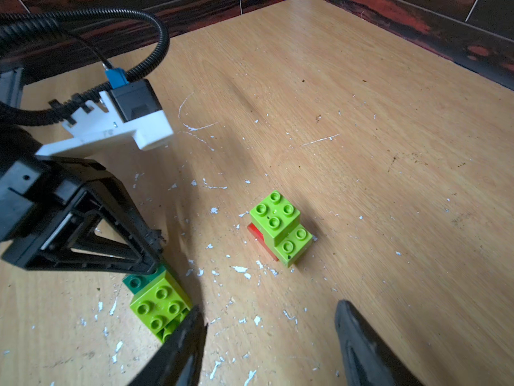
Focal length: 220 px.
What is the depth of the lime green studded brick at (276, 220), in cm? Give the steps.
Real span ~ 5.4 cm
Opposite edges: (260, 202), (303, 251)
Span in pixels = sqrt((303 - 260)**2 + (251 - 202)**2) = 65 px
Distance = focal length * real span / span in pixels = 220 * 5.4 / 65 = 18.3 cm
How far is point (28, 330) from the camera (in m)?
0.202
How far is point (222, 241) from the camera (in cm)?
23.3
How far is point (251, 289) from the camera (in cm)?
20.5
